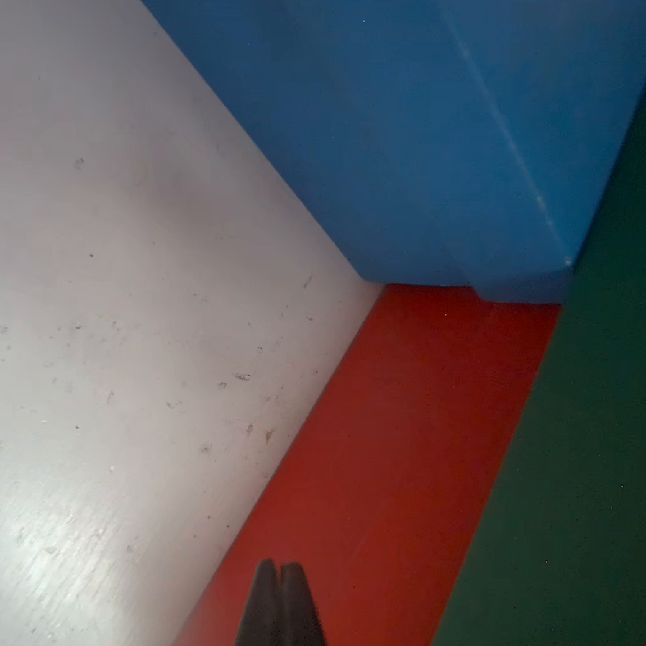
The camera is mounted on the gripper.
Measured along the approach axis, the fingertips are short of the red strip by 6.1 cm.
The lateral offset of the red strip from the gripper fingertips is 4.0 cm to the right.
